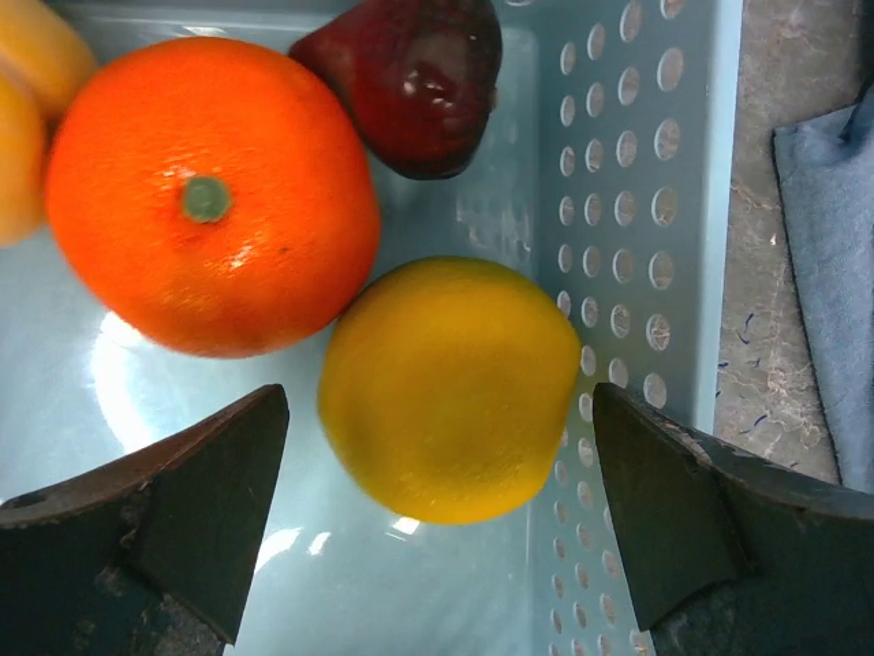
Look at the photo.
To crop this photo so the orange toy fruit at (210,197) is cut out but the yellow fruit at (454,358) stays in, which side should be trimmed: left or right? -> Left
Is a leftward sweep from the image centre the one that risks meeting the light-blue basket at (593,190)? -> No
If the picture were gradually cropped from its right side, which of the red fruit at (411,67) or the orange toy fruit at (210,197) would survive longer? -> The orange toy fruit
